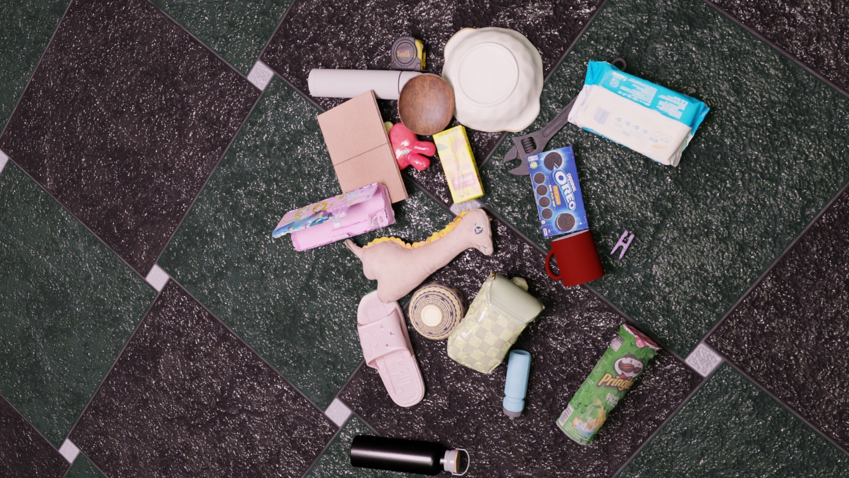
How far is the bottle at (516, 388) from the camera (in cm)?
113.3
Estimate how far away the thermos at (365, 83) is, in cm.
115.1
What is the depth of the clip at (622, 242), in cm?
107.6
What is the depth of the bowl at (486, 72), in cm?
108.9
